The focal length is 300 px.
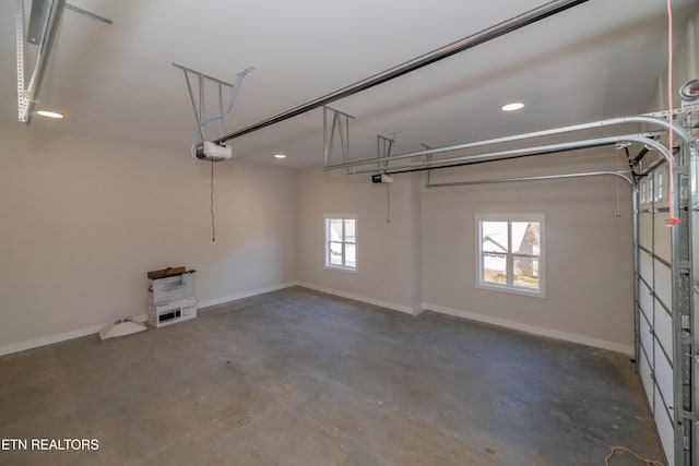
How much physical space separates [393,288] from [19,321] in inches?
210

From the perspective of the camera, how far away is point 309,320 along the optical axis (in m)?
4.88

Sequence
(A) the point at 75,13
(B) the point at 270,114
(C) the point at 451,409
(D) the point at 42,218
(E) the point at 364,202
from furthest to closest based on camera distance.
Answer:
(E) the point at 364,202
(D) the point at 42,218
(B) the point at 270,114
(C) the point at 451,409
(A) the point at 75,13

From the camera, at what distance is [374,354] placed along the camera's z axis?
3.69m

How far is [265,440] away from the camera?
2.28m

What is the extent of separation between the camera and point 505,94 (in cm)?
264

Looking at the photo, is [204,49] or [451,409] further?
[451,409]

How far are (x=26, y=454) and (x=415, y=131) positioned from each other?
4.60 meters

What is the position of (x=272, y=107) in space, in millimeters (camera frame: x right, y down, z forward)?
(-774, -1263, 2982)

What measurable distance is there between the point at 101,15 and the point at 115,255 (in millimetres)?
3964

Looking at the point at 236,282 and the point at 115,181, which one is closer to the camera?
the point at 115,181

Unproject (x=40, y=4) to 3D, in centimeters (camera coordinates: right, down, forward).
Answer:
(-121, -89, 116)

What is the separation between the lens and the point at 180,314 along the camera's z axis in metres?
4.85

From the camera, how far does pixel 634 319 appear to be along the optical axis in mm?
3373

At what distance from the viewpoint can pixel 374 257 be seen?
5.81 metres

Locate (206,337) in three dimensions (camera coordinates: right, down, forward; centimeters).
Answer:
(-201, 148, 418)

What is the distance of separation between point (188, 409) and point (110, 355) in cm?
184

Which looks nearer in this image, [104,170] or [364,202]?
[104,170]

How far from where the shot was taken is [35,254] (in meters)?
3.92

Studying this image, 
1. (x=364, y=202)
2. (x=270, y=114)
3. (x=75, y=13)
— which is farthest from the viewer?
(x=364, y=202)

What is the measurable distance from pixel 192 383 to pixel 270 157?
401 cm

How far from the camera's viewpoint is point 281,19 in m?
1.65

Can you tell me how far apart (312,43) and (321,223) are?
198 inches
